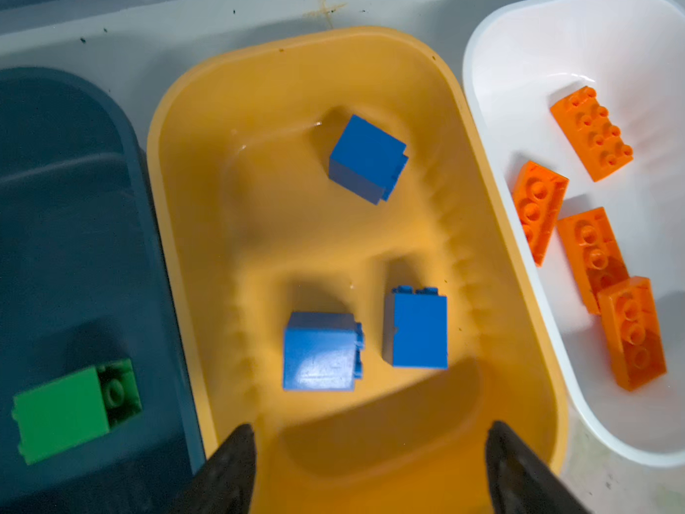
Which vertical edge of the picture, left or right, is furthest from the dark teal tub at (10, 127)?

right

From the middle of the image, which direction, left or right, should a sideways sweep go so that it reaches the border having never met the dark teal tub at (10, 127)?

right

